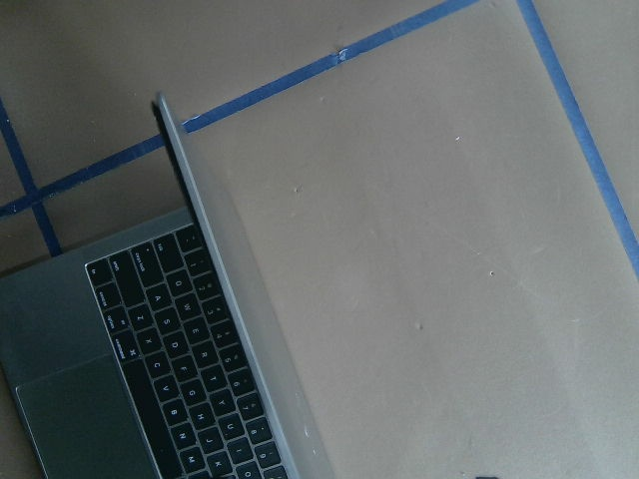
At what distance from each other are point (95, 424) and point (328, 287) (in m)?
0.206

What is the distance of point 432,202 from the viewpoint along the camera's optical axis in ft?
1.105

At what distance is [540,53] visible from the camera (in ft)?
1.079

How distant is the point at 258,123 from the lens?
0.347 meters

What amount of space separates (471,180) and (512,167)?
0.030 metres

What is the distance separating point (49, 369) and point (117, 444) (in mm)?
78

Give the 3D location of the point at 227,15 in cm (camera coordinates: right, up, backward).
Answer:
(-6.9, 17.0, -34.7)

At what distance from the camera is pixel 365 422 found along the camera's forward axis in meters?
0.344

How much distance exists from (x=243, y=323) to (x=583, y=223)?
261 mm

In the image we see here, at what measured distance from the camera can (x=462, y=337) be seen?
1.104 feet

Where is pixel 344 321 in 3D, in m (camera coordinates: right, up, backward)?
(0.019, -0.059, -0.344)

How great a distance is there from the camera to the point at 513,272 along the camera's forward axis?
0.333 metres

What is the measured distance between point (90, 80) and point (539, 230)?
354mm

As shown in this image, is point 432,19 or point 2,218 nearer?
point 432,19

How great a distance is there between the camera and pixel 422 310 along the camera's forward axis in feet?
1.111

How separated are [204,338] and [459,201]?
0.693ft

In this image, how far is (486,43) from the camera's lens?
332 mm

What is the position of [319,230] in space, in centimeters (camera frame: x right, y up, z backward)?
(0.0, 0.9, -34.4)

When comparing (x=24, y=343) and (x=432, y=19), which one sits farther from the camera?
(x=24, y=343)

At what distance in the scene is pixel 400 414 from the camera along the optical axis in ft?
1.119

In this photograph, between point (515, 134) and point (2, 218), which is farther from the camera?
point (2, 218)
